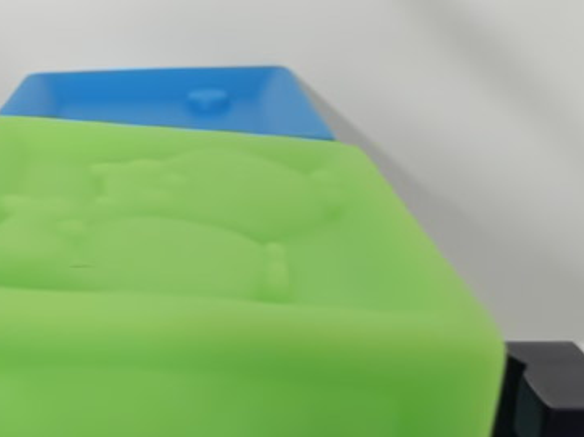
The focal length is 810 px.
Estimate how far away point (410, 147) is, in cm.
17.0
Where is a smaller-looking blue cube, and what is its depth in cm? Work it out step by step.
Pixel: (254, 100)
Edges: (24, 81), (310, 103)
Size in the image = sqrt((310 - 24)^2 + (103 - 81)^2) = 287 px
Physical size ≈ 5.5 cm
Distance from the camera = focal length * physical size / size in the image = 810 * 5.5 / 287 = 15.5 cm
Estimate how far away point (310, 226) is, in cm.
8.7
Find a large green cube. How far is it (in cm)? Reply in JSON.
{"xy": [118, 326], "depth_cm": 6.6}
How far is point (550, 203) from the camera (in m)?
0.174
